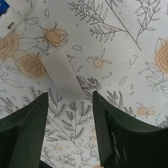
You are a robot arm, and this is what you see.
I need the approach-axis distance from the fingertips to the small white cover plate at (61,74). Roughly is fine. 2 centimetres
